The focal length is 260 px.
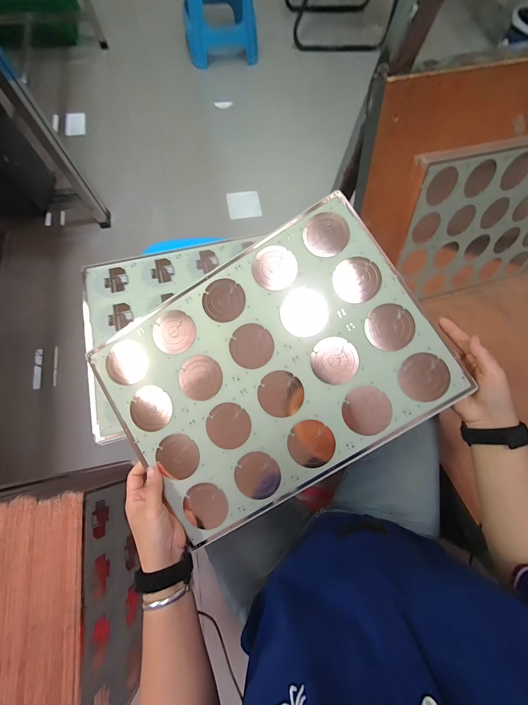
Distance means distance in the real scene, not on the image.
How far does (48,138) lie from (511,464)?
126.5 cm

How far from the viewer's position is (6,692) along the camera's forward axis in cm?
32.9

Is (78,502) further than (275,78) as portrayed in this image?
No

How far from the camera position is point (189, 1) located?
3.911 ft

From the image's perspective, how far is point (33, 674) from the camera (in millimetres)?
338

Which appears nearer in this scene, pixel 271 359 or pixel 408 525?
pixel 271 359

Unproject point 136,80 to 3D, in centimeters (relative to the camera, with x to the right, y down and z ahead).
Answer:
(-73.7, -156.9, 151.5)

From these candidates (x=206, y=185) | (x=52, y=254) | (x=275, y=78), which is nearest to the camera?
(x=52, y=254)

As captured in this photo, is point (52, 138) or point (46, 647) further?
point (52, 138)

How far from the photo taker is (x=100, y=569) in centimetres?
40.9

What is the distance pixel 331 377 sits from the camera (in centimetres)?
36.2

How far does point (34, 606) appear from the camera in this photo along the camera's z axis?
0.354 m

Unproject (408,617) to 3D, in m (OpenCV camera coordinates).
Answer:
(0.124, 0.228, 0.226)

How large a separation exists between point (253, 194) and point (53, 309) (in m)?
1.693

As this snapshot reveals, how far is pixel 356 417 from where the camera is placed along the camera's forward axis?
14.03 inches

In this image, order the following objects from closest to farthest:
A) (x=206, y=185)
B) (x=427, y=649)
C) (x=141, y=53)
(x=427, y=649), (x=141, y=53), (x=206, y=185)

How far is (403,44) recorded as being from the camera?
1.200 ft

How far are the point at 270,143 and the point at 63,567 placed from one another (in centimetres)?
235.9

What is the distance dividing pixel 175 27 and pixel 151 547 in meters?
2.316

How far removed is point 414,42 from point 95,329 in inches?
25.60

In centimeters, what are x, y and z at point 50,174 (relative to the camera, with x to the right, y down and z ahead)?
(-74.6, -61.9, 91.4)

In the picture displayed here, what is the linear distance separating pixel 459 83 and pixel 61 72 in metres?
1.860

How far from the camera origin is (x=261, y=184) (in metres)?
2.064
